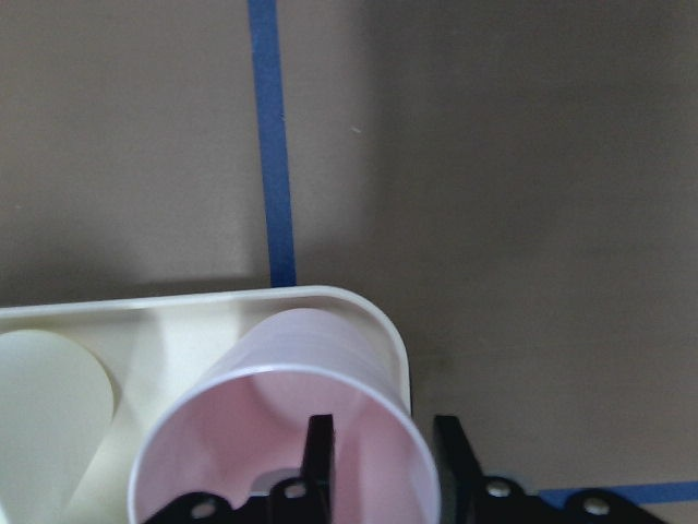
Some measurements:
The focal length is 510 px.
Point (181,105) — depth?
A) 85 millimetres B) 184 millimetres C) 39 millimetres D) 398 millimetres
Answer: B
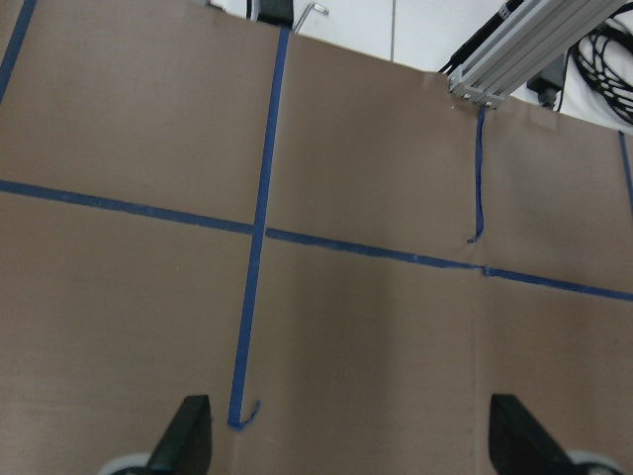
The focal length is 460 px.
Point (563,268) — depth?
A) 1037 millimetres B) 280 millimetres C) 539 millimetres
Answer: C
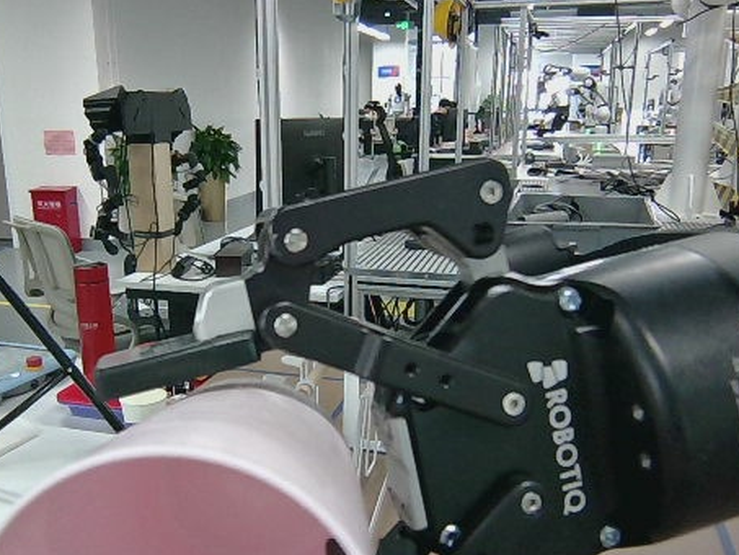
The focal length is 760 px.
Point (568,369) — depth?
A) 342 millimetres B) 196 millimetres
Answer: B
